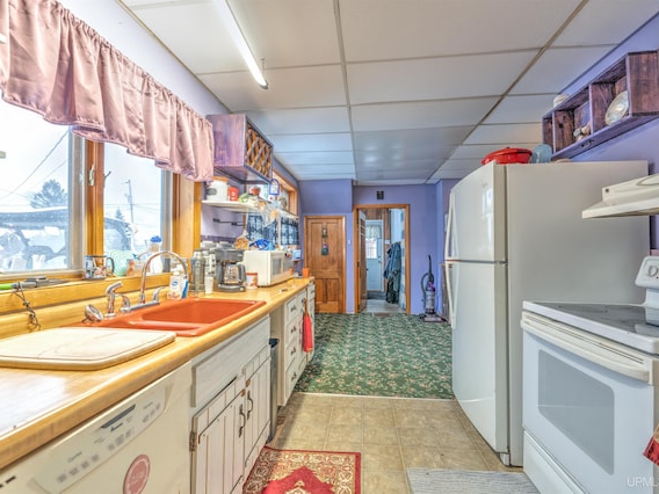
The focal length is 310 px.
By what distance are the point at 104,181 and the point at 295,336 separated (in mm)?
1680

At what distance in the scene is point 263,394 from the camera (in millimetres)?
1740

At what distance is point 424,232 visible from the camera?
19.4 ft

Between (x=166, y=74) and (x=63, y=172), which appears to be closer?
(x=63, y=172)

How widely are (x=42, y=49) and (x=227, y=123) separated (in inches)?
56.3

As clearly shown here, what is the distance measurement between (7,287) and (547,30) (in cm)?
294

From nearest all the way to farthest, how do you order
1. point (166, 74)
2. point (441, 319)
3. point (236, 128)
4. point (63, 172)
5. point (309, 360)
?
point (63, 172), point (166, 74), point (236, 128), point (309, 360), point (441, 319)

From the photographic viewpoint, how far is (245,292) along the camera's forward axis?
90.9 inches

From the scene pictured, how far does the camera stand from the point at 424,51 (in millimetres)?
2068

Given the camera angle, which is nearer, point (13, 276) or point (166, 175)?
point (13, 276)

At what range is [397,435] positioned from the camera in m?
2.06

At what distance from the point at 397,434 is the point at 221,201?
82.7 inches

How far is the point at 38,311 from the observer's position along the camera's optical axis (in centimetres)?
114

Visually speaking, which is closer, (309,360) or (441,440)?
(441,440)

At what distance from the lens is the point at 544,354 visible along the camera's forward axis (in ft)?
4.95

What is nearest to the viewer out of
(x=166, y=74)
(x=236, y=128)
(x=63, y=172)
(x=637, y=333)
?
(x=637, y=333)

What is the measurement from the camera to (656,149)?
1730 mm

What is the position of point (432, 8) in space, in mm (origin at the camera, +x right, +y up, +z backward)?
(553, 1290, -1696)

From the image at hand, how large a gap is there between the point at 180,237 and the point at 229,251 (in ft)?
1.41

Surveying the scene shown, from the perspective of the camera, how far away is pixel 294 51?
2046 millimetres

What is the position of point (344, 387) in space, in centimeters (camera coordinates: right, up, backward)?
(12, -123, -271)

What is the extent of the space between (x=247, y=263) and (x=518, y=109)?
2.84 meters

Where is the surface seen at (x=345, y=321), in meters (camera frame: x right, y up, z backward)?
(0.25, -1.23, -5.12)
